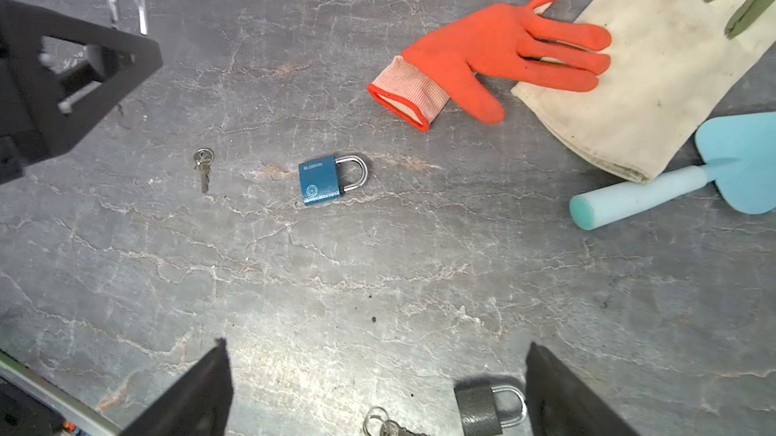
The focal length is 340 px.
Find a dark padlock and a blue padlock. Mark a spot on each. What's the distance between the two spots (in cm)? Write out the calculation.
Dark padlock: at (481, 419), depth ≈ 24.8 cm
Blue padlock: at (323, 189), depth ≈ 30.1 cm
Offset across the image ≈ 19.9 cm
Depth offset = 30.1 - 24.8 = 5.3 cm
Distance = sqrt(offset across the image^2 + depth offset^2) = sqrt(19.9^2 + 5.3^2) = 20.6 cm
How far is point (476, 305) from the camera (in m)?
0.276
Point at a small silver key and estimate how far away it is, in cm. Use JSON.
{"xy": [202, 157], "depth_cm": 34.2}
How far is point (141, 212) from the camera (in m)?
0.340
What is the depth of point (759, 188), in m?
0.253
